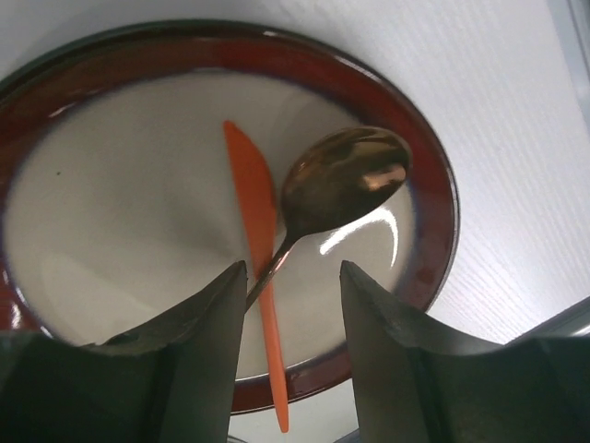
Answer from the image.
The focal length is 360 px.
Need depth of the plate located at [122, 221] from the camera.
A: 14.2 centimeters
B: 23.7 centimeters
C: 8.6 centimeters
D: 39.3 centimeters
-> A: 14.2 centimeters
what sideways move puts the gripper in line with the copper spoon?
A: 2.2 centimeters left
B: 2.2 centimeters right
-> B: 2.2 centimeters right
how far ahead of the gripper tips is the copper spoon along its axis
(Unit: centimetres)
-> 1.4 centimeters
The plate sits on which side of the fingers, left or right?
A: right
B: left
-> B: left
